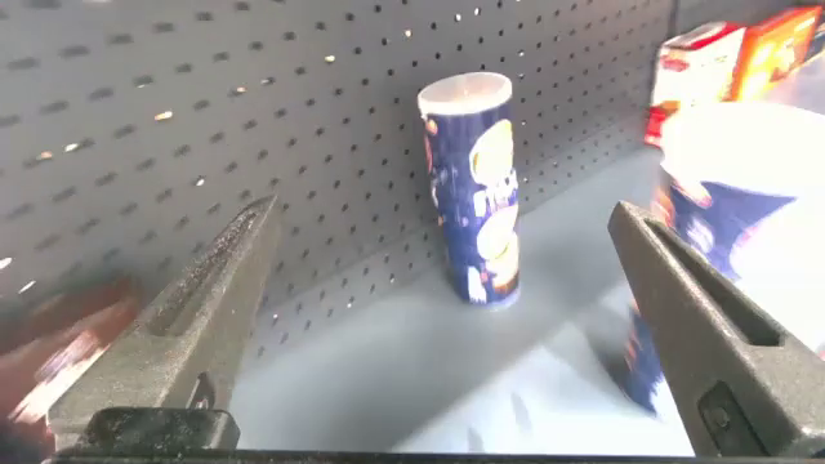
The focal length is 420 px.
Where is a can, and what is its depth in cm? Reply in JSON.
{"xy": [465, 101], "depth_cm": 30.0}
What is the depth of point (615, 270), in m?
0.439
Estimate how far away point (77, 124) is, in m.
0.251
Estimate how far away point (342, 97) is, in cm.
34.0
